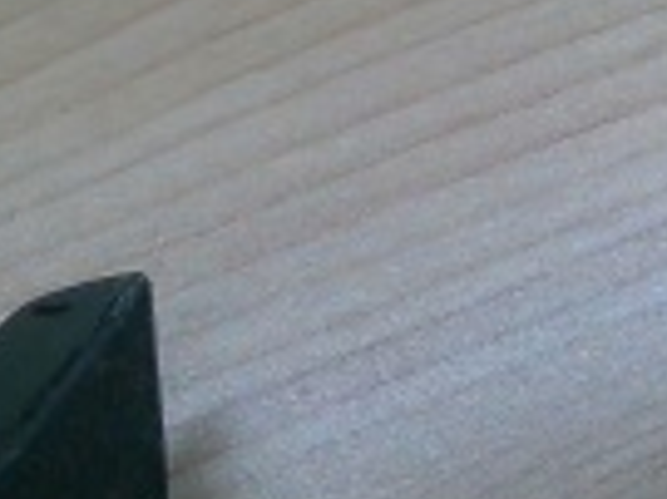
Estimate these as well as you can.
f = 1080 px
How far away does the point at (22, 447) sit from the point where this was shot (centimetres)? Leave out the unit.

7.3

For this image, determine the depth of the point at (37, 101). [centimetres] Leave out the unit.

16.5

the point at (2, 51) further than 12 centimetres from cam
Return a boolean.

True

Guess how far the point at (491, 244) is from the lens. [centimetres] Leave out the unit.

15.5

